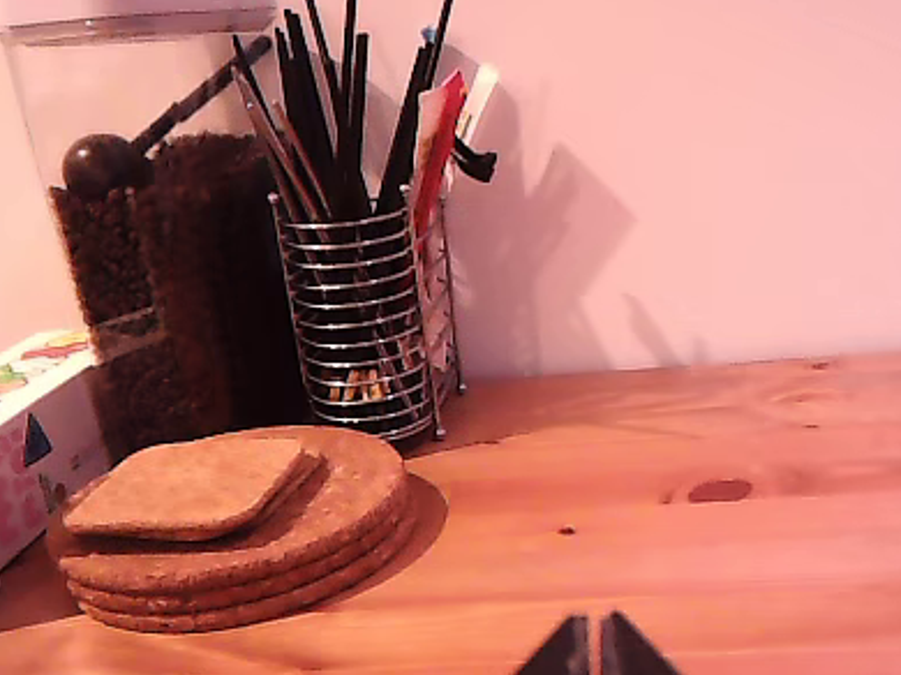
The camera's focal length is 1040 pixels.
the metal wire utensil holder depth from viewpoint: 56 centimeters
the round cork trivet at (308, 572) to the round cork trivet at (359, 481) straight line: 6 centimeters
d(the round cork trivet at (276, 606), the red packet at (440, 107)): 26 centimeters
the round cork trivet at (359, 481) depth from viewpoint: 49 centimeters
